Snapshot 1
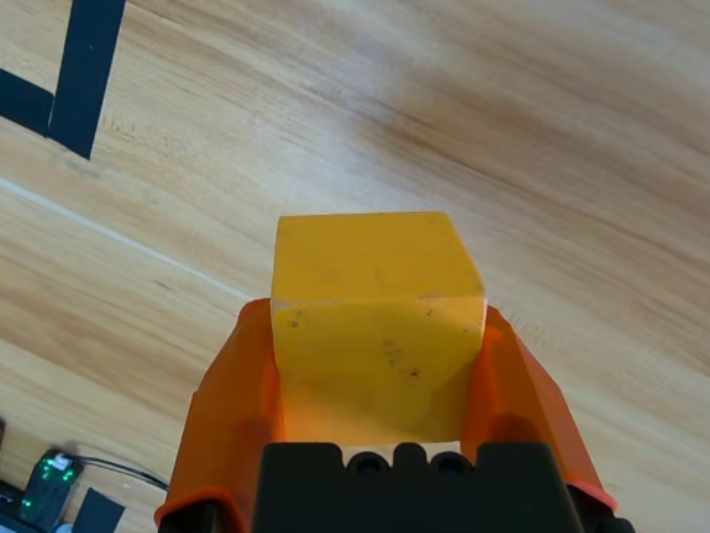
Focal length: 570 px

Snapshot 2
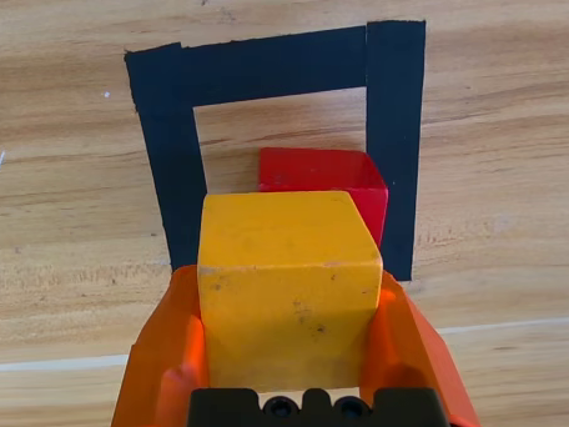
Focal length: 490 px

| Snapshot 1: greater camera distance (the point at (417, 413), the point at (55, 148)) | The point at (55, 148). |
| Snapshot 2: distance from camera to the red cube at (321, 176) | 16.2cm. |
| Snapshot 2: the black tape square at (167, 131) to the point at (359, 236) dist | 9.1cm. |
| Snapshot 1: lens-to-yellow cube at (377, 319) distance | 11.9cm. |
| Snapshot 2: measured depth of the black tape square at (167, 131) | 18.2cm. |
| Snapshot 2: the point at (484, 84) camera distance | 18.0cm. |
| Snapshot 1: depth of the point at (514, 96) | 20.7cm. |
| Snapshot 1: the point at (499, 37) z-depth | 19.9cm. |
